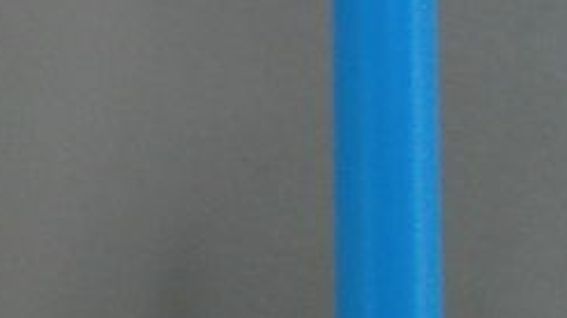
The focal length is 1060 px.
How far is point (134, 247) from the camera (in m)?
0.37
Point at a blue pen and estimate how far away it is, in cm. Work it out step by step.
Location: (386, 178)
Opposite edges: (338, 168), (437, 167)
Size in the image = √((437 − 338)² + (168 − 167)²) = 99 px
Real size ≈ 1.4 cm
Depth = focal length × real size / size in the image = 1060 × 1.4 / 99 = 15.0 cm
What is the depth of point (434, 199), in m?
0.15
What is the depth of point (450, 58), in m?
0.37
